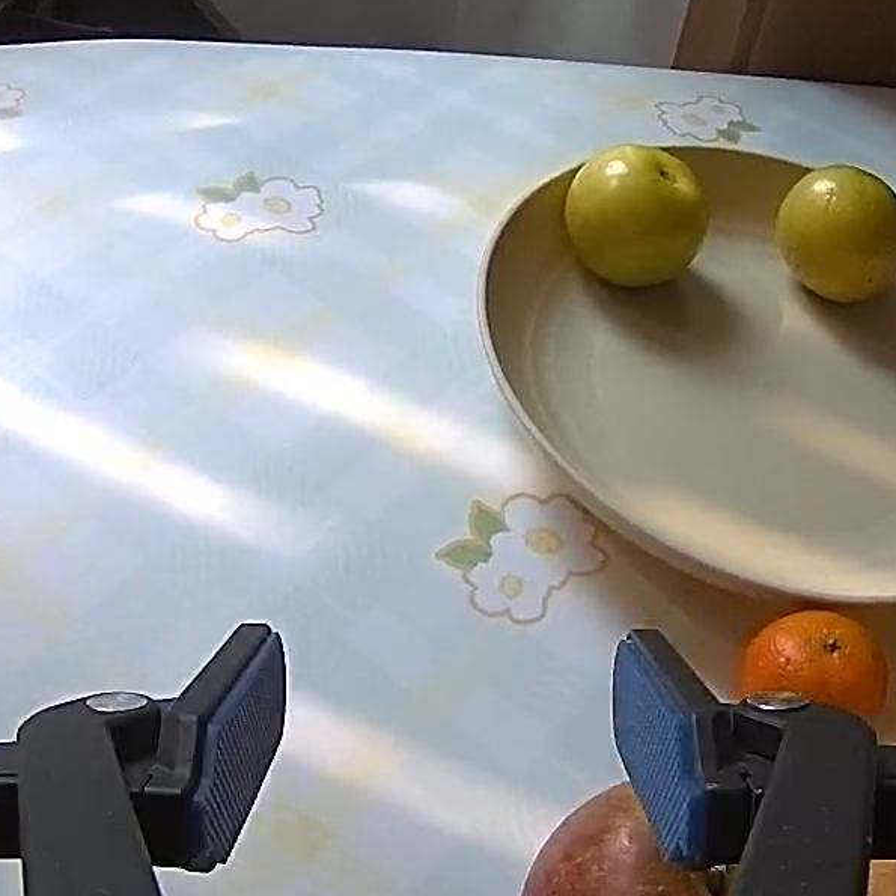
The beige plate seen at (768,435) would end up on which side, right or left, if the picture were turned through 180°? left
If the yellow-green fruit seen at (634,205) swapped spots with whatever lies at the centre of the frame, would the centre item head left or right? right
